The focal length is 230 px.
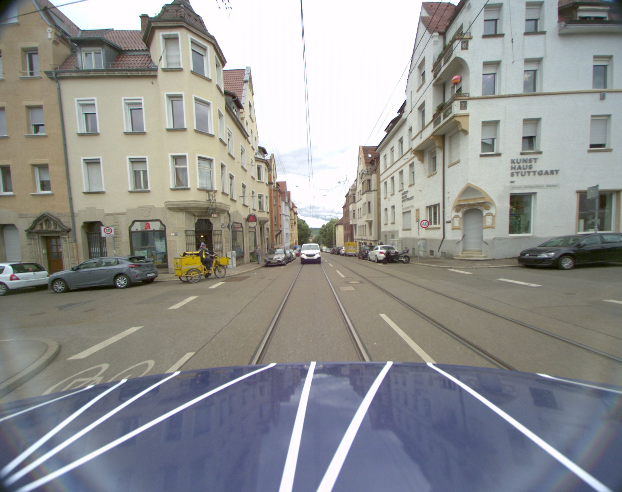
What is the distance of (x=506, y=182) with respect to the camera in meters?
12.7

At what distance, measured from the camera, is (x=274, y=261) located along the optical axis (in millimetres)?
18415

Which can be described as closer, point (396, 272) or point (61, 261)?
point (396, 272)

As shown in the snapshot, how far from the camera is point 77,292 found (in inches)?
413

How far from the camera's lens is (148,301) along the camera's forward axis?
25.4ft

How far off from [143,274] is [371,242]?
98.4ft

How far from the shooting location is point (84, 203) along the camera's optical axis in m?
13.2

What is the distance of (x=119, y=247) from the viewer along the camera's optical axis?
13370 mm

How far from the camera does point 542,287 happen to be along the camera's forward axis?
733cm

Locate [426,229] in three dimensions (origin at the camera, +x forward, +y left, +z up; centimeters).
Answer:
(1546, -796, 111)

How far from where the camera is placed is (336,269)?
50.4 feet

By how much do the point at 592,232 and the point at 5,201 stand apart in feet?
111

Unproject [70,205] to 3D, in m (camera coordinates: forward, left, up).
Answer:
(13.14, 13.72, 2.31)

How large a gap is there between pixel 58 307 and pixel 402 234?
23340 millimetres

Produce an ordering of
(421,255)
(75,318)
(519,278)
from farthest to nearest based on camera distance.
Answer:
(421,255), (519,278), (75,318)

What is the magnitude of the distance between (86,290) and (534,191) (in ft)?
78.9

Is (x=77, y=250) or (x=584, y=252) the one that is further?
(x=77, y=250)

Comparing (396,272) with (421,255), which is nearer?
(396,272)

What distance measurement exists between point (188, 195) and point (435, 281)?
43.5ft

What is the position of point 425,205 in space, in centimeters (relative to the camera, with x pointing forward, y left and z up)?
(1797, -914, 325)

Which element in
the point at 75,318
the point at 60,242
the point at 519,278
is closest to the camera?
the point at 75,318

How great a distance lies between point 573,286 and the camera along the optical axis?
7.05 metres

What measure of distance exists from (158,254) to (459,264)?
699 inches
